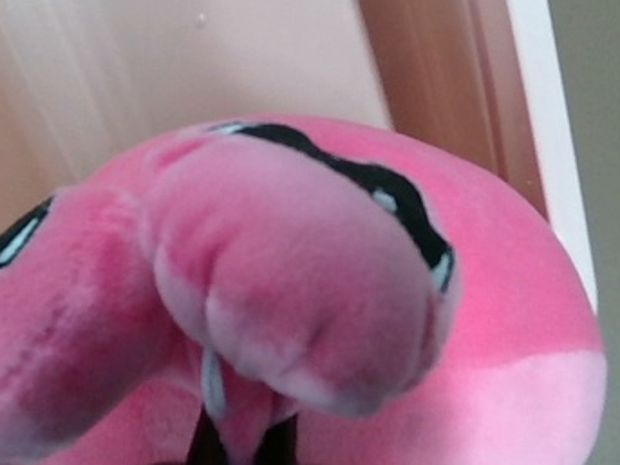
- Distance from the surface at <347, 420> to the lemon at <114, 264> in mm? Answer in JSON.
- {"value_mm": null}
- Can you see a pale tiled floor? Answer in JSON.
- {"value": false}
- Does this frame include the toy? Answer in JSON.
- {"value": true}
